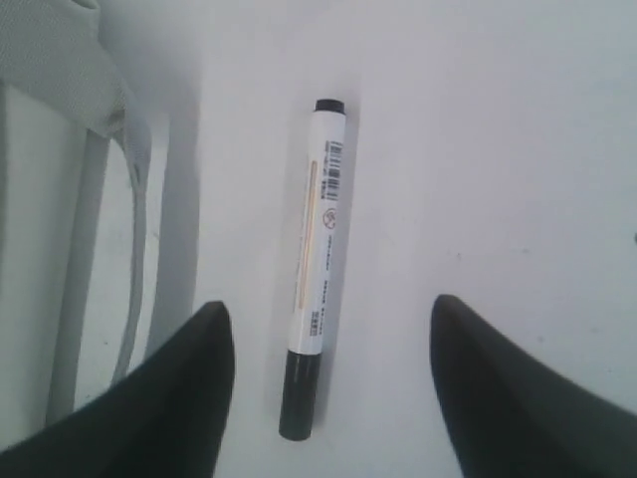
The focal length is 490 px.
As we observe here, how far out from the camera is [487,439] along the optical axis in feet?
0.216

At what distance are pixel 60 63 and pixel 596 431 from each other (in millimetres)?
218

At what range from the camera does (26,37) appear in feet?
0.635

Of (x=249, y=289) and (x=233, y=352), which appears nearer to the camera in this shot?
(x=233, y=352)

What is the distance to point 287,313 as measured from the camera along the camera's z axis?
211mm

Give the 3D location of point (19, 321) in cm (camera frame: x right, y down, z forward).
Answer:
(-13.2, 4.6, 21.9)

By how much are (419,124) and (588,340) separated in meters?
0.108

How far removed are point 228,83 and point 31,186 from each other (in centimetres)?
9.8

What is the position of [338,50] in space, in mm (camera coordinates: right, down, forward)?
(9, -74, 217)

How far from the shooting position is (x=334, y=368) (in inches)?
8.16

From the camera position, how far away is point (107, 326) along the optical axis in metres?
0.226

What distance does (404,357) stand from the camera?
0.203 meters

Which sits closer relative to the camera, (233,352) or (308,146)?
(233,352)

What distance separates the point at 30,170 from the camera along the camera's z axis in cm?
21.7

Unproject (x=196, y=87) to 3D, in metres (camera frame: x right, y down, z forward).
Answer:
(-0.056, -0.060, 0.227)

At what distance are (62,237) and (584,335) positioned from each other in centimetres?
22.4

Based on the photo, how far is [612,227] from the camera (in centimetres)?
19.3

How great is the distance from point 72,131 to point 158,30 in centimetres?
6.1

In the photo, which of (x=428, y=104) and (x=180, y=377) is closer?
(x=180, y=377)

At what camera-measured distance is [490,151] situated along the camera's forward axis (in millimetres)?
203

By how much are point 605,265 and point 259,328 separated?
0.465 ft
